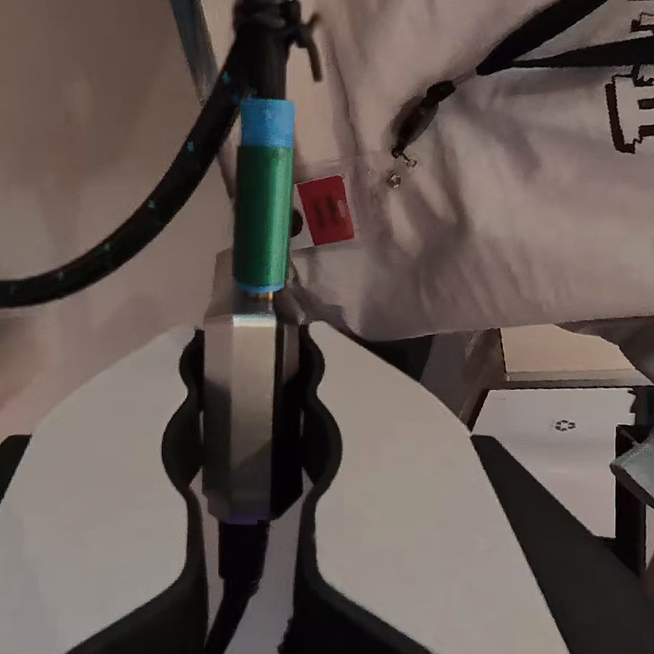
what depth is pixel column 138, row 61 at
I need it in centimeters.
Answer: approximately 26.4cm
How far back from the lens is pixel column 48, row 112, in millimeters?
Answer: approximately 219mm
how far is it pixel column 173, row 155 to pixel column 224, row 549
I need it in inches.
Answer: approximately 8.2in
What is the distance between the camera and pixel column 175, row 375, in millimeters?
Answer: approximately 104mm
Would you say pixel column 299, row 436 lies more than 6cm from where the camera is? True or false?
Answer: true
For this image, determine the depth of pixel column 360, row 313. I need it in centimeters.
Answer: approximately 52.2cm
